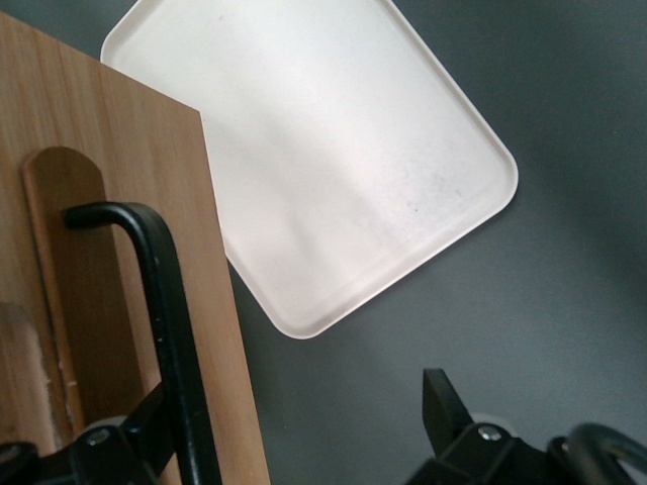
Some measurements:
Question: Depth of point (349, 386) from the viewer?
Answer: 395mm.

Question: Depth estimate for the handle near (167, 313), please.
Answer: 120mm.

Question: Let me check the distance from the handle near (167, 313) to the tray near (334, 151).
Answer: 282mm.

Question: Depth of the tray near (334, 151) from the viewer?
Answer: 373mm.

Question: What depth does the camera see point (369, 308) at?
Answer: 382mm.

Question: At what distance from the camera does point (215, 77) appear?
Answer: 394mm.

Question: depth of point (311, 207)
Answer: 384mm.

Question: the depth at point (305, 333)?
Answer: 398mm.

